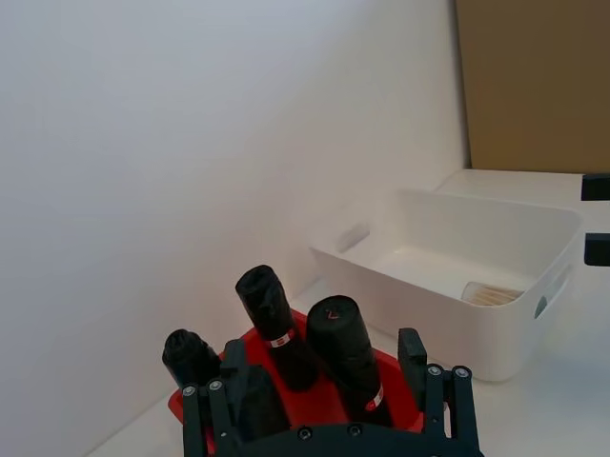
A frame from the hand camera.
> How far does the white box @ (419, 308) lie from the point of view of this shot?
Somewhere near 39.5 cm.
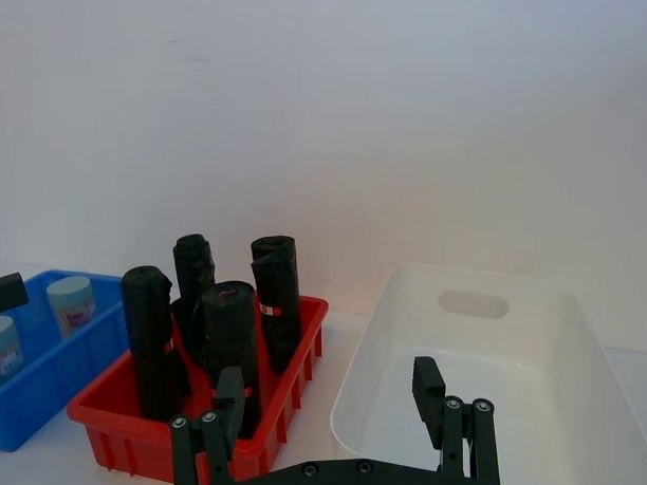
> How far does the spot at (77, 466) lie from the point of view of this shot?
Somewhere near 37.0 cm.
